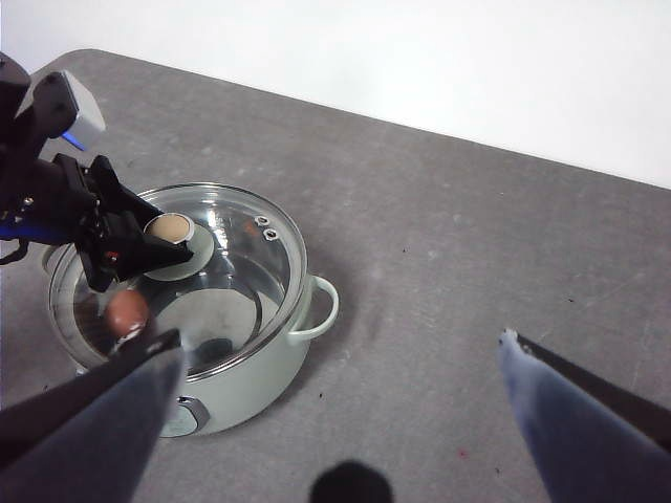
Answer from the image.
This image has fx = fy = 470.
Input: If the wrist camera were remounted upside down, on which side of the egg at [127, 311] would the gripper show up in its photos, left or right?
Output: left
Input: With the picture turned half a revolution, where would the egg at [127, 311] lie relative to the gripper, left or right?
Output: right
